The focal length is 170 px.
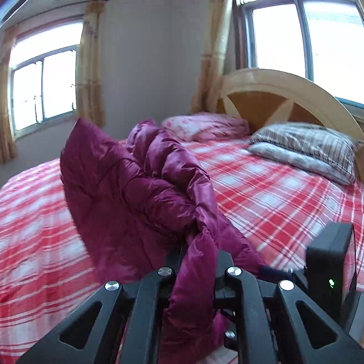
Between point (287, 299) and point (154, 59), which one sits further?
point (154, 59)

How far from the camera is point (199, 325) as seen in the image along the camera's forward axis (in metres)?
0.064

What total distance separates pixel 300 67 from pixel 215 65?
71.6 cm

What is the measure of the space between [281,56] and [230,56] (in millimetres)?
453

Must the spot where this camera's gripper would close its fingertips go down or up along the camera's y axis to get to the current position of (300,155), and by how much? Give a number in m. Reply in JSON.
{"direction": "up", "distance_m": 0.168}

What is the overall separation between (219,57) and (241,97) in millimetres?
424

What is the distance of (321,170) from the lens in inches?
21.08

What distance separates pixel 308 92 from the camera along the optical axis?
2.374 feet

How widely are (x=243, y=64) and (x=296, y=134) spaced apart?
904 millimetres

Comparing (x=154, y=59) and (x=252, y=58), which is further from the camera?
(x=154, y=59)

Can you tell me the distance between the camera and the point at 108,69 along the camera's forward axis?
5.489ft

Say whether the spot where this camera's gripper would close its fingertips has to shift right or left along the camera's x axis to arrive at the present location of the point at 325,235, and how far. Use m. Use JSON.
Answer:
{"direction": "right", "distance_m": 0.095}

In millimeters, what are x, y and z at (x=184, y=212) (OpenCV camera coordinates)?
(2, 19, 107)

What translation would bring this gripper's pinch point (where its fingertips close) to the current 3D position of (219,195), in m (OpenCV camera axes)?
(0.095, -0.004, 0.349)

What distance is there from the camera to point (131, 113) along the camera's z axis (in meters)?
2.048

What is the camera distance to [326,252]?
6.9cm

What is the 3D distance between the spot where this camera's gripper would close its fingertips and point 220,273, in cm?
5.3

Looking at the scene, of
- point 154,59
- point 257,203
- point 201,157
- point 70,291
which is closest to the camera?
point 70,291

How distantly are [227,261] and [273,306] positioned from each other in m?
0.036

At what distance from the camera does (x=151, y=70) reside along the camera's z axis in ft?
6.381

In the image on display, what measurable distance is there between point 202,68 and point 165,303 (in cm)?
164.3

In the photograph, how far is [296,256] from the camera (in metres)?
0.250

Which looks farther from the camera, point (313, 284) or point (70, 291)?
point (70, 291)

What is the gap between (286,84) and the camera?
2.732 feet

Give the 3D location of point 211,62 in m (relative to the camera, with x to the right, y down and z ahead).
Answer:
(0.231, -1.037, 1.215)

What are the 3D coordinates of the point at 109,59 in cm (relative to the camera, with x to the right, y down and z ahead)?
(-93.9, -154.8, 161.8)

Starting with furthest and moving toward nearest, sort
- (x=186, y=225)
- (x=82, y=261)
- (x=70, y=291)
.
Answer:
(x=82, y=261), (x=70, y=291), (x=186, y=225)
